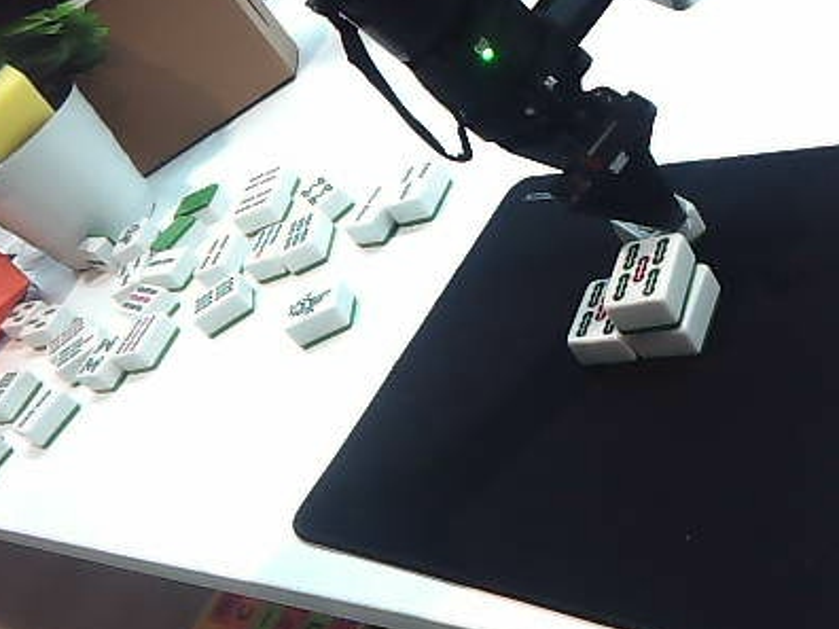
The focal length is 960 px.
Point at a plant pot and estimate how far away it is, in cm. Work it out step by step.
Pixel: (66, 187)
Opposite edges: (14, 234), (117, 145)
Size in the image = sqrt((117 - 14)^2 + (234 - 145)^2) = 136 px
Physical size: about 13.4 cm
Depth = focal length * physical size / size in the image = 960 * 13.4 / 136 = 94.6 cm
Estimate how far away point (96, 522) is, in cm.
66.6
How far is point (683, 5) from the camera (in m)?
0.46
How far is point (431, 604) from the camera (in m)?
0.46
